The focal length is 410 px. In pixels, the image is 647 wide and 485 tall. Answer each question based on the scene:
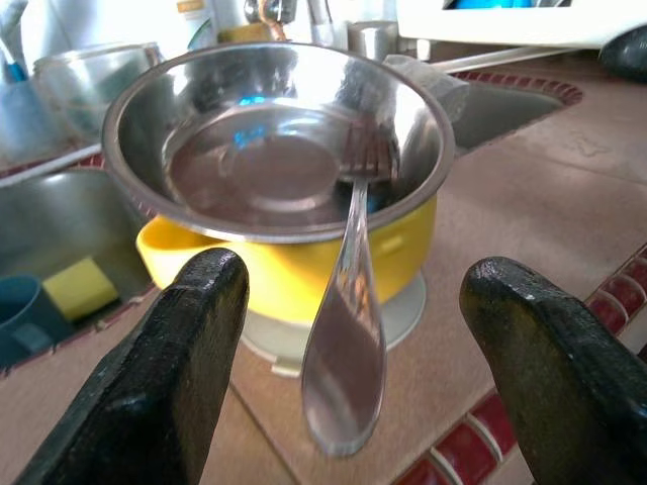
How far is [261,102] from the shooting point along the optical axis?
22.5cm

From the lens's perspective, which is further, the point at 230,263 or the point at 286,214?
the point at 286,214

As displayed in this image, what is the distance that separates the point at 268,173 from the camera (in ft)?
0.652

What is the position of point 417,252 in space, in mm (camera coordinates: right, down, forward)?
(38, 6, 168)

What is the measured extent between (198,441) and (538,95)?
577 millimetres

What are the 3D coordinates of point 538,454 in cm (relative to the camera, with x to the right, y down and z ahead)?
(3.8, 3.9, 7.2)

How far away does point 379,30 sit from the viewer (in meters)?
0.648

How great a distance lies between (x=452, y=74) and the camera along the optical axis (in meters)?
0.603

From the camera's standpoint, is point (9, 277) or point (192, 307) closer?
point (192, 307)

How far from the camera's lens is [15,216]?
17.18 inches

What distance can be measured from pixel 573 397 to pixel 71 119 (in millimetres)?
506

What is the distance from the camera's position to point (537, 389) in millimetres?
72

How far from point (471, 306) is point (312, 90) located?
0.557ft

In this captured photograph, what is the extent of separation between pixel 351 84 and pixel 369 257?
132 millimetres

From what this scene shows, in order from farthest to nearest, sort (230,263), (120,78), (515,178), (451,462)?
(120,78)
(515,178)
(451,462)
(230,263)

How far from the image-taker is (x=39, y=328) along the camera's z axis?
13.71 inches

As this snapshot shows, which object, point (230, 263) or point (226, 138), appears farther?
point (226, 138)

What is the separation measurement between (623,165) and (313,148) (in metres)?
0.240

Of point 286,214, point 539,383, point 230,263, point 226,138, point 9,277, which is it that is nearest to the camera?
point 539,383

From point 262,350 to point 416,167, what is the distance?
4.21 inches

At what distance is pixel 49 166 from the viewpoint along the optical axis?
43.2 cm

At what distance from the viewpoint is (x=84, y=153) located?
442 mm

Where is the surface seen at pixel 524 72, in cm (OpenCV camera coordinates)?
(26.9, -22.5, 54.9)
